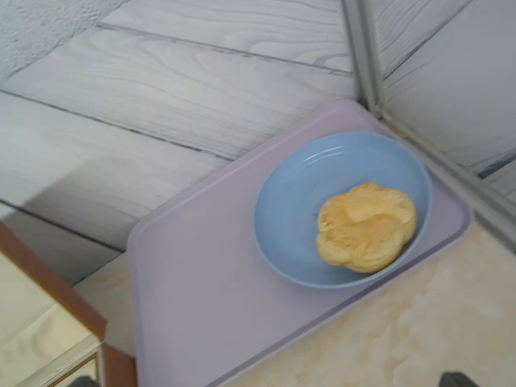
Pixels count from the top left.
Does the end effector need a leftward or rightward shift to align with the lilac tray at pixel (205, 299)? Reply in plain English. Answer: Compared with the jaws, the lilac tray at pixel (205, 299) is off to the left.
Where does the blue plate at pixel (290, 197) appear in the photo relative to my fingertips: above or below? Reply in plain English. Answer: The blue plate at pixel (290, 197) appears above the fingertips in the photo.
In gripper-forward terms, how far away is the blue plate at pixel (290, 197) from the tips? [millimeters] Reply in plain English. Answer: The axial distance from the jaws to the blue plate at pixel (290, 197) is 313 mm.
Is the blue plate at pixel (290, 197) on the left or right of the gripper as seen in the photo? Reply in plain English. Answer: Aligning the TCP with the blue plate at pixel (290, 197) requires a shift to the right.
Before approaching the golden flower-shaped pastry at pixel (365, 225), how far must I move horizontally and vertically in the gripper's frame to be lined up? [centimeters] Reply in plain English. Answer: The in-plane displacement from the gripper axis to the golden flower-shaped pastry at pixel (365, 225) amounts to 9.4 cm to the right and 9.6 cm down.
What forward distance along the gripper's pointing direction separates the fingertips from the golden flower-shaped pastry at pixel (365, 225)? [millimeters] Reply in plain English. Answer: The approach depth from the fingertips to the golden flower-shaped pastry at pixel (365, 225) is about 222 mm.
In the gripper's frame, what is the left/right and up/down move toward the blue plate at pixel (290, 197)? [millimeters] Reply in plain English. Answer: The sideways and vertical offset from the gripper's axis to the blue plate at pixel (290, 197) is 27 mm to the right and 118 mm down.
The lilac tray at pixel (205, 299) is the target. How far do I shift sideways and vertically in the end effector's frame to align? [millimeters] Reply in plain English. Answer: To line the gripper up with the lilac tray at pixel (205, 299) in its own frame, it should move 71 mm to the left and 197 mm down.
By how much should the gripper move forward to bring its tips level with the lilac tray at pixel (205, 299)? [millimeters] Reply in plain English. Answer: Projected onto the approach axis, the distance from the fingertips to the lilac tray at pixel (205, 299) comes to 235 mm.
